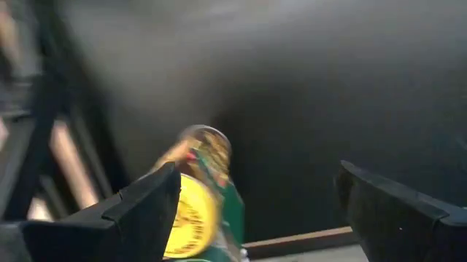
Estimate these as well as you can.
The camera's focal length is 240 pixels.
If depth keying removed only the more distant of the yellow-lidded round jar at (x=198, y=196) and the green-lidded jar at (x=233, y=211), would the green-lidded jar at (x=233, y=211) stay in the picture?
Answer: No.
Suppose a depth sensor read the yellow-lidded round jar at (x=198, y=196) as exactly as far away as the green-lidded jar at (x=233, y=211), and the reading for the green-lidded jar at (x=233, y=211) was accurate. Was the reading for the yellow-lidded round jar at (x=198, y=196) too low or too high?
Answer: Too high.
